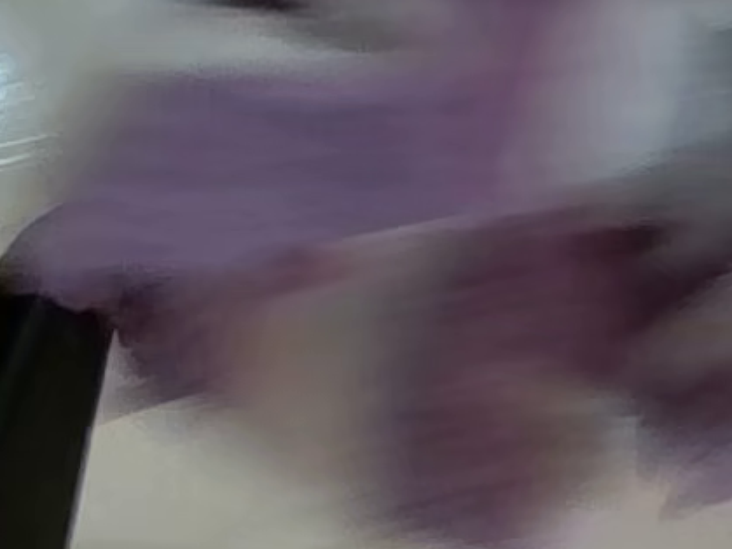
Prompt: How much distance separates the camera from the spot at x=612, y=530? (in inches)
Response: 9

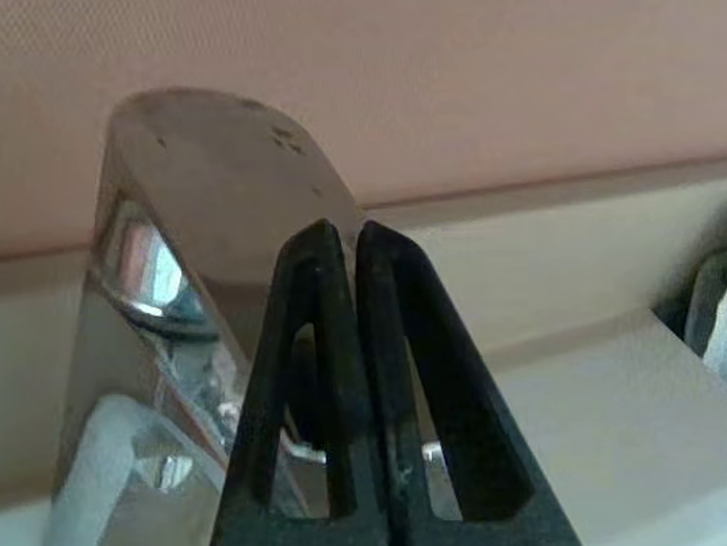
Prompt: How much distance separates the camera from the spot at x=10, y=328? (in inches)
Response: 9

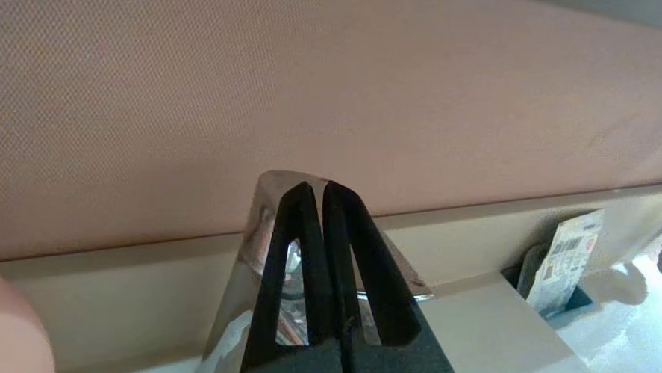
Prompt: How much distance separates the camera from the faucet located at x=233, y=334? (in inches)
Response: 9

